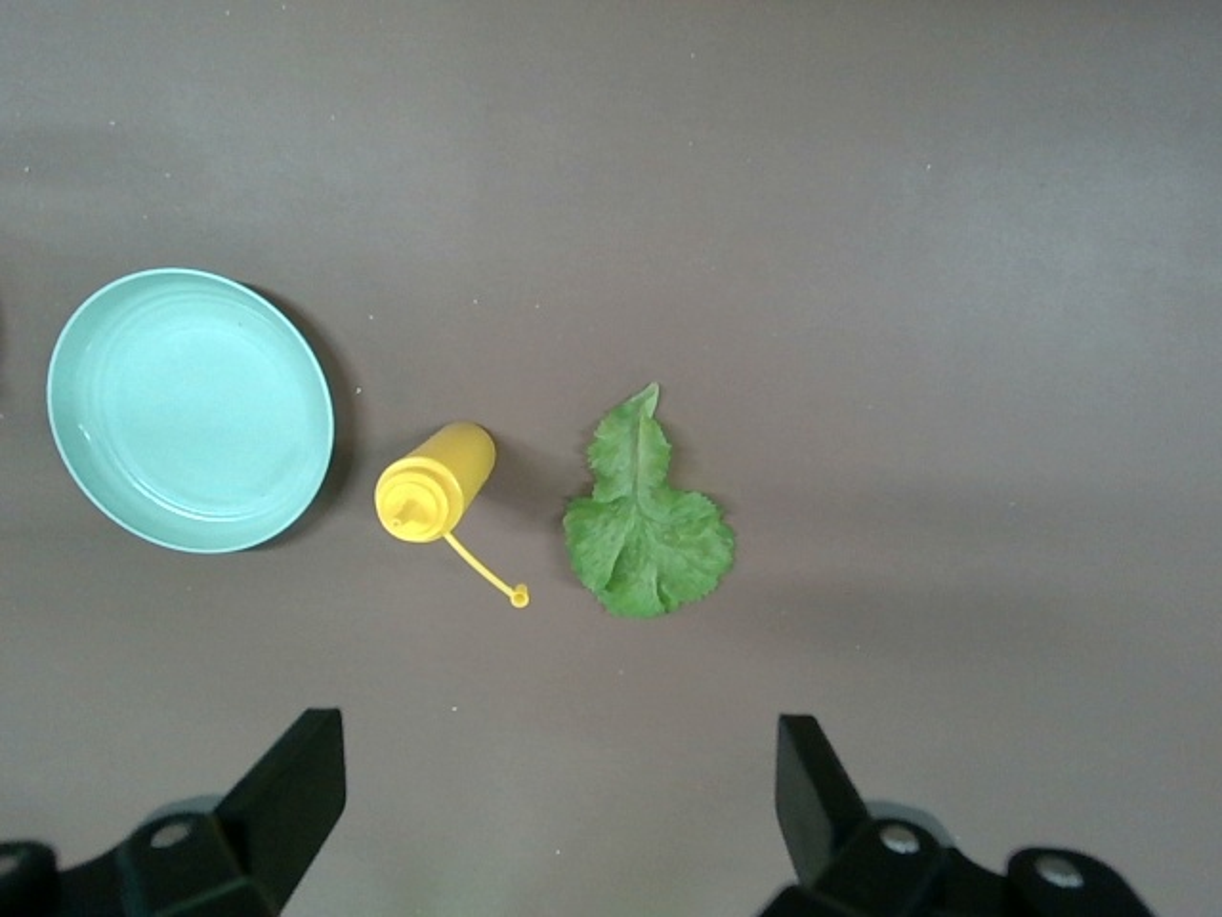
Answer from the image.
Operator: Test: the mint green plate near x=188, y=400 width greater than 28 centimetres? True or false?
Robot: false
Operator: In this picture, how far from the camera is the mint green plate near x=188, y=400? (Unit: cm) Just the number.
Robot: 52
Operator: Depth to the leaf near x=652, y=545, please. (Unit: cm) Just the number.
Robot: 54
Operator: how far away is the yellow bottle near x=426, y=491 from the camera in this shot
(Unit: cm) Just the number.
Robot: 39
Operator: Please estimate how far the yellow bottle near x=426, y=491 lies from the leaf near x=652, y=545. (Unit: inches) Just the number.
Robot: 8
